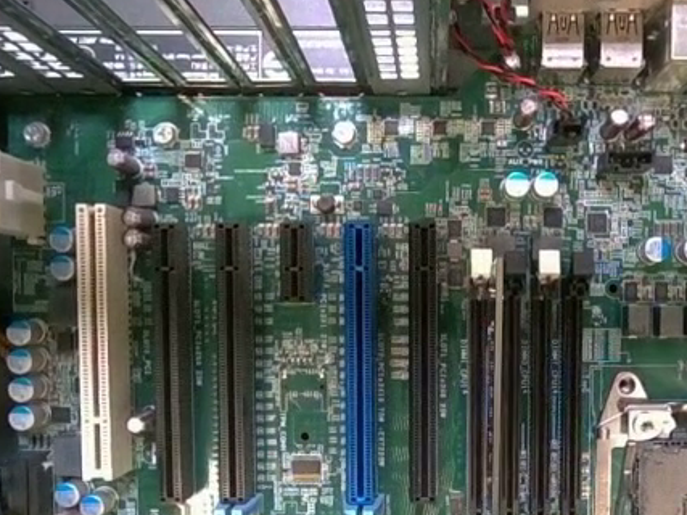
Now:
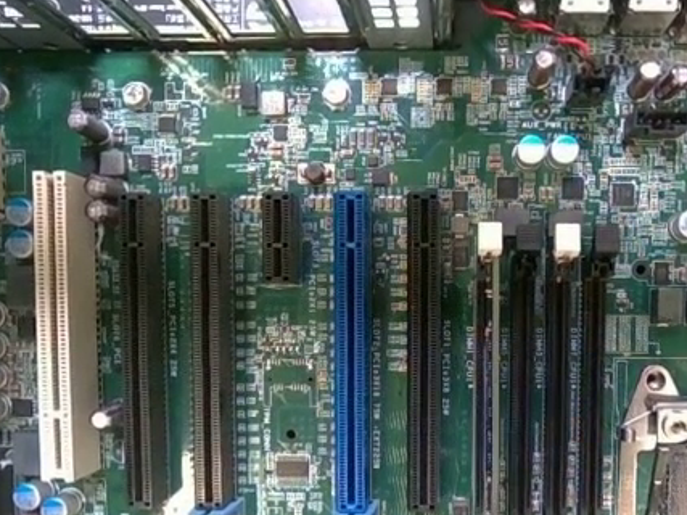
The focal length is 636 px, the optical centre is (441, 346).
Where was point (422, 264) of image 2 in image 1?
[422, 285]
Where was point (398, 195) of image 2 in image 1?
[399, 223]
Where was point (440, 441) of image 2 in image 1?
[438, 441]
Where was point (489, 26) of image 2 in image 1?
[480, 76]
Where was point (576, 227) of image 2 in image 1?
[557, 253]
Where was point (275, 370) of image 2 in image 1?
[291, 379]
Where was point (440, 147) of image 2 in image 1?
[436, 181]
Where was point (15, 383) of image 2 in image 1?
[54, 393]
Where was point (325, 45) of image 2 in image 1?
[334, 91]
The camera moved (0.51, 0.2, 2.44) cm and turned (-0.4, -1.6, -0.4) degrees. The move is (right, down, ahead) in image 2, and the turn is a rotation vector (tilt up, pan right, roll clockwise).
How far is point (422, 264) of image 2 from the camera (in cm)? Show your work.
In image 1: (422, 285)
Lens distortion: small
Without the rotation = (422, 285) rotated by (0.4, 1.6, 0.4) degrees = (440, 280)
Parallax in x = 440 − 422 = 18 px
Pixels from centre = 440 − 441 = -1 px
Depth = (focal length × move right − pixels from centre × move ahead) / parallax = (636 × 0.51 − (-1) × 2.44) / 18 = (324.36 − (-2.44)) / 18 = 326.8 / 18 = 18.2 cm
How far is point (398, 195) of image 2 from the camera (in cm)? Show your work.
In image 1: (399, 223)
Lens distortion: small
Without the rotation = (399, 223) rotated by (0.4, 1.6, 0.4) degrees = (418, 218)
Parallax in y = 218 − 195 = 23 px
Pixels from centre = 218 − 346 = -128 px
Depth = (focal length × move down − pixels from centre × move ahead) / parallax = (636 × 0.2 − (-128) × 2.44) / 23 = (127.2 − (-312.32)) / 23 = 439.52 / 23 = 19.1 cm
